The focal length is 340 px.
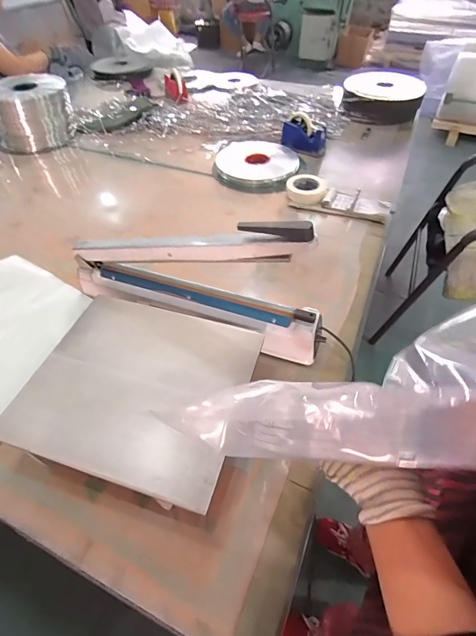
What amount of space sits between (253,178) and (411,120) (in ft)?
2.565

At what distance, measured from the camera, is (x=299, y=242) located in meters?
0.496

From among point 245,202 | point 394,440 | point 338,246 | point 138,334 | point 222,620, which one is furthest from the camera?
point 245,202

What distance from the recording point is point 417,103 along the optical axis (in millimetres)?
1345

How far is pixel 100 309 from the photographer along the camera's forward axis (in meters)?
0.639

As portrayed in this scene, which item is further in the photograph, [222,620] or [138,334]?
[138,334]

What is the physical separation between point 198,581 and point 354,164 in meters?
1.239

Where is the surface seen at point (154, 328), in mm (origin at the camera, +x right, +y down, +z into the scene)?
(-150, 19, 608)

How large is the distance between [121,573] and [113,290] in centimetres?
47.8

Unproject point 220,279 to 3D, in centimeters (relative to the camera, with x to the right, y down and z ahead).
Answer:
(-4.1, -9.1, 79.7)

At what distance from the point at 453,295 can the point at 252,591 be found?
1139 millimetres

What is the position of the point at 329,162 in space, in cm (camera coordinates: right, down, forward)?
(32.5, -55.4, 121.0)

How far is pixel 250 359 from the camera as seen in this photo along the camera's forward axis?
1.878ft

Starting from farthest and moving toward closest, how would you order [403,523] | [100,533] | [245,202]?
1. [245,202]
2. [100,533]
3. [403,523]

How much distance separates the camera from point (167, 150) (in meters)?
1.273

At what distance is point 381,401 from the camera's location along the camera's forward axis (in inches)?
8.20

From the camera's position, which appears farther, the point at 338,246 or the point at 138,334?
the point at 338,246

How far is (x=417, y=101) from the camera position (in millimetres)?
1340

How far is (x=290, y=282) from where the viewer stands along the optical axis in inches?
31.30

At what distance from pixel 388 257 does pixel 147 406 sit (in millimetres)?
1883

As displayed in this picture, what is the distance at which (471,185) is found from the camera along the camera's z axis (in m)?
1.382

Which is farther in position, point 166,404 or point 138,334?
point 138,334

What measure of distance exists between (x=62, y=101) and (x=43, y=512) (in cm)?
134.4
